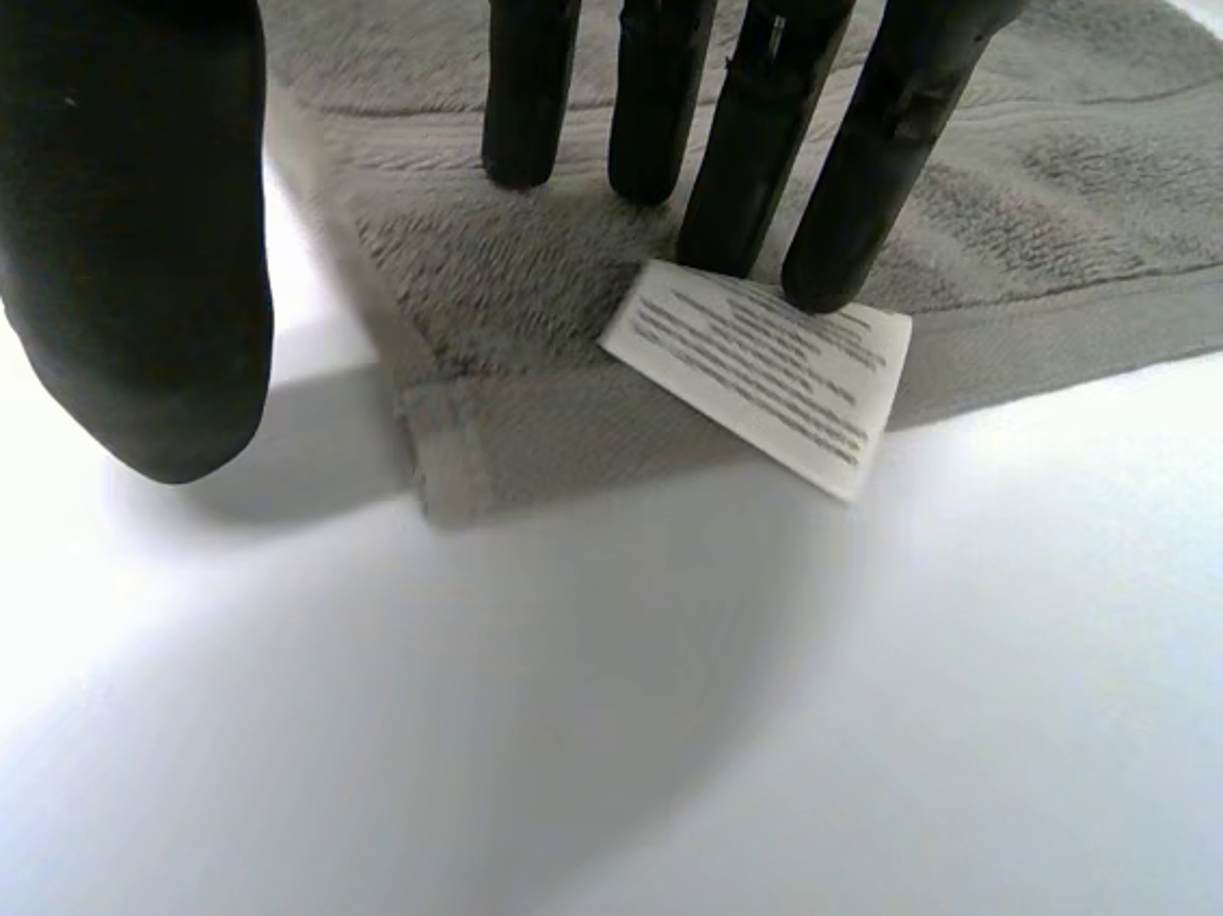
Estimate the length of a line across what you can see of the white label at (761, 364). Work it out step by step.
True span ≈ 5.1 cm
Endpoints: (618, 310), (888, 413)
Apparent span = √((888 - 618)² + (413 - 310)²) = 289 px
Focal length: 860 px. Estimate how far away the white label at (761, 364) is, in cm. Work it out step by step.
Depth = focal length × true span / apparent span = 860 × 5.1 / 289 = 15.2 cm
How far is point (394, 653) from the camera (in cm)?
10.7
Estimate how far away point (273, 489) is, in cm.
11.8
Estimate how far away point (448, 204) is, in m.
0.165
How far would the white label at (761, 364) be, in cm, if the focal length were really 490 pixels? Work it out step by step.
Depth = focal length × true span / apparent span = 490 × 5.1 / 289 = 8.6 cm
